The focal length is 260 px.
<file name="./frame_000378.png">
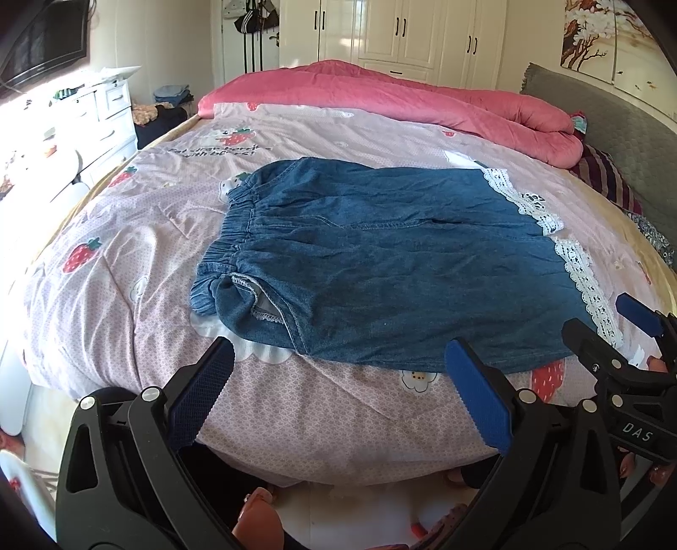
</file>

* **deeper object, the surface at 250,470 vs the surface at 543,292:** The surface at 543,292.
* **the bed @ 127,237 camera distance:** 26.7 centimetres.
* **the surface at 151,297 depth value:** 20.9 centimetres.
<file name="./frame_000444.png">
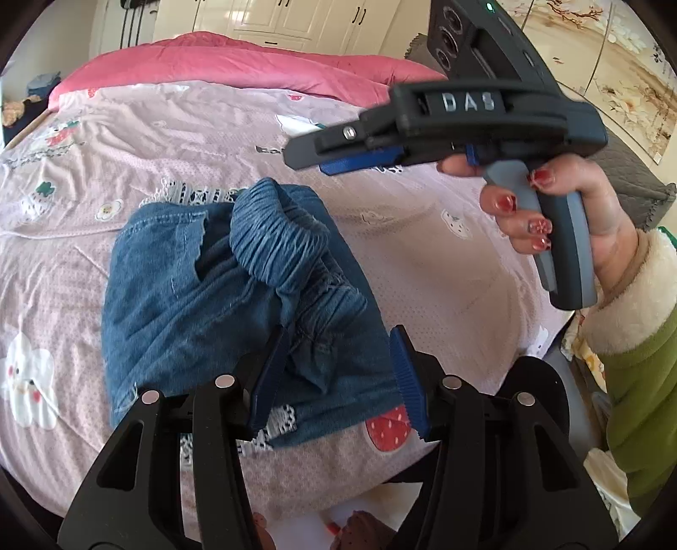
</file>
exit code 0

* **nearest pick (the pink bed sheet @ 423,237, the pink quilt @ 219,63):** The pink bed sheet.
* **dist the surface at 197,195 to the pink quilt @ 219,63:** 61.3 centimetres.
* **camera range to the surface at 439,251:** 29.5 centimetres.
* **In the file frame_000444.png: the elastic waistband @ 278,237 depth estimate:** 12.8 centimetres.
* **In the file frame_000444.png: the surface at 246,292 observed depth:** 13.0 centimetres.
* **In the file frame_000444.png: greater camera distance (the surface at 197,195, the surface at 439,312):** The surface at 439,312.
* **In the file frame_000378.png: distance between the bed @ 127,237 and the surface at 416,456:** 41.6 centimetres.
